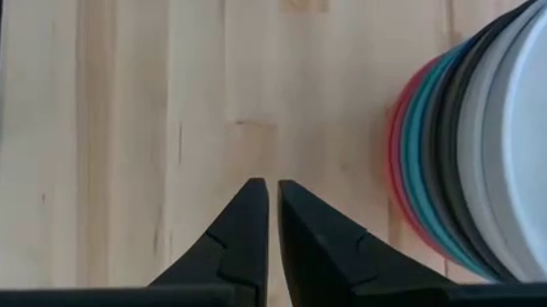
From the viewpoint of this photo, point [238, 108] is 33.8 centimetres away.
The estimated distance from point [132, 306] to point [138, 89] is 32.0 centimetres.
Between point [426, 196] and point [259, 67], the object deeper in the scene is point [259, 67].
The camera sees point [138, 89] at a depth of 33.2 centimetres.
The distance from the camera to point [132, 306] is 3.5 centimetres.
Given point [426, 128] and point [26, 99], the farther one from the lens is point [26, 99].
